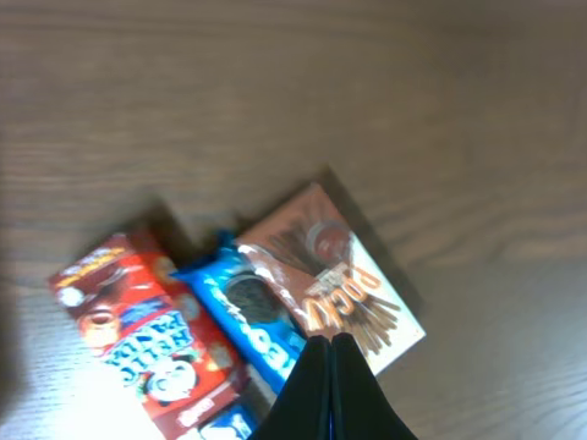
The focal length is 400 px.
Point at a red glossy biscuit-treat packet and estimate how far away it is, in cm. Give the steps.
Position in the image: (151, 334)
Edges: (92, 252), (211, 416)
Size in pixels = √((211 - 92)² + (416 - 252)²) = 203 px
Physical size ≈ 13.8 cm
Distance = focal length × physical size / size in pixels = 400 × 13.8 / 203 = 27.2 cm
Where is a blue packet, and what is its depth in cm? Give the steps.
Position in the image: (240, 301)
Edges: (226, 333), (272, 293)
Size in pixels = √((272 - 226)² + (333 - 293)²) = 61 px
Physical size ≈ 4.2 cm
Distance = focal length × physical size / size in pixels = 400 × 4.2 / 61 = 27.5 cm
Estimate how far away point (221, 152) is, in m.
0.310
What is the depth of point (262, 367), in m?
0.286
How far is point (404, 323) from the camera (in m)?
0.310
